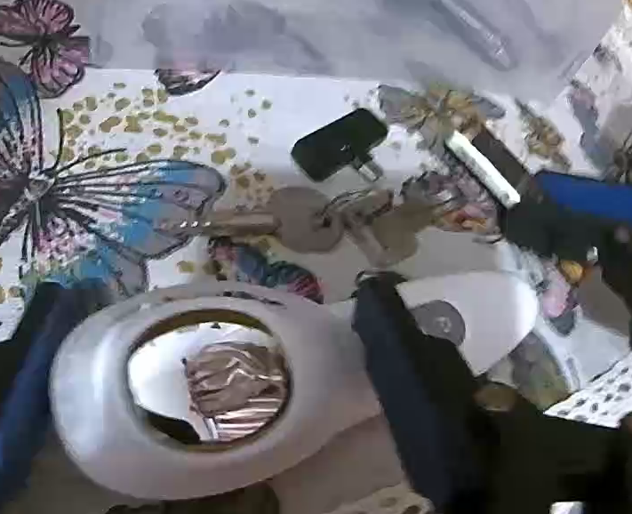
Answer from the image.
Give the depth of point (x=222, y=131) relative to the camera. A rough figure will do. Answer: 18 centimetres
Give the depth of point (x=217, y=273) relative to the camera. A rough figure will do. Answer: 15 centimetres
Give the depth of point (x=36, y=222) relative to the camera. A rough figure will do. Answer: 13 centimetres
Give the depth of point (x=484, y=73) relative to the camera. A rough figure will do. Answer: 25 centimetres
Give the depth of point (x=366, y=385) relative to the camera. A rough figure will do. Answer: 12 centimetres
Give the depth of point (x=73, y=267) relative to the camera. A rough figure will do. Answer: 13 centimetres
